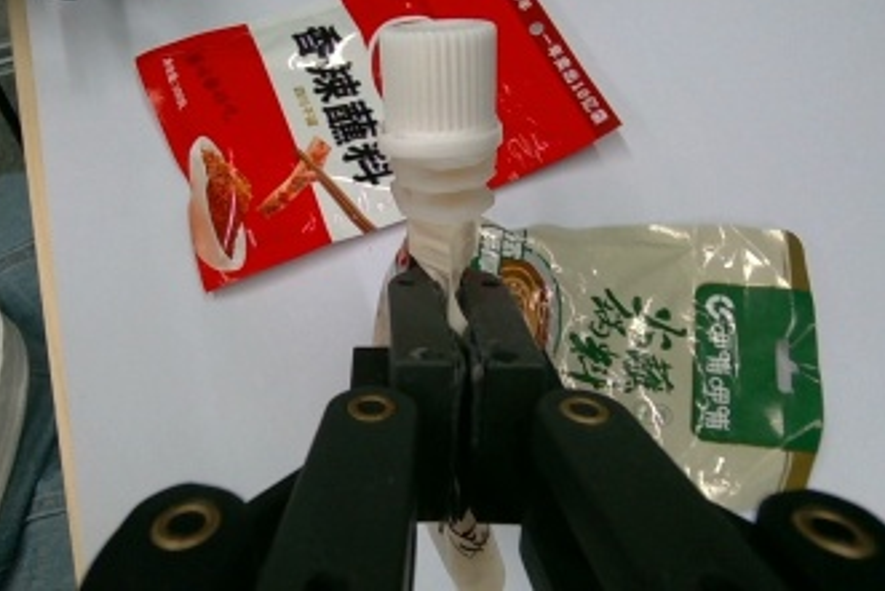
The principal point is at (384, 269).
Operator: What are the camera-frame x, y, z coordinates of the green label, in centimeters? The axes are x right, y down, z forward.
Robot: (16.5, 5.0, 25.5)
